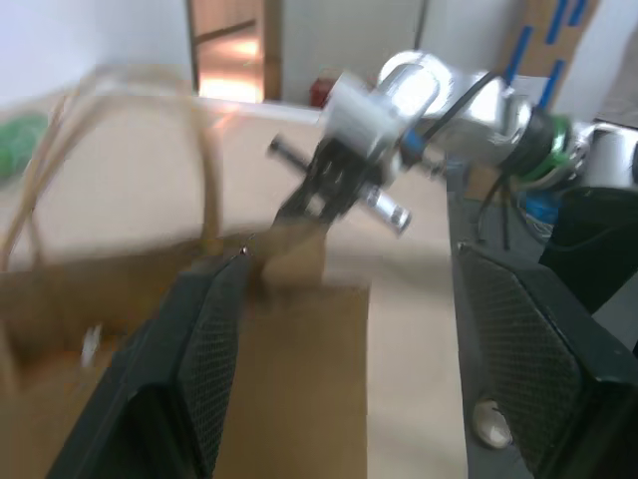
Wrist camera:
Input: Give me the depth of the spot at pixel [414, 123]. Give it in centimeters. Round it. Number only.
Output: 29
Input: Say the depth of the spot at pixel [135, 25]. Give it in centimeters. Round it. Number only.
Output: 90
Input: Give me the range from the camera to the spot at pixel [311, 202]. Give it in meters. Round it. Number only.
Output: 0.29
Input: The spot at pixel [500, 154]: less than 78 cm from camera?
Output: yes
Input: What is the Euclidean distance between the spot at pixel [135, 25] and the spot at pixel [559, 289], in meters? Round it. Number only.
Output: 1.08
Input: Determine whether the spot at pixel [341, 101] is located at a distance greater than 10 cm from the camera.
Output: yes
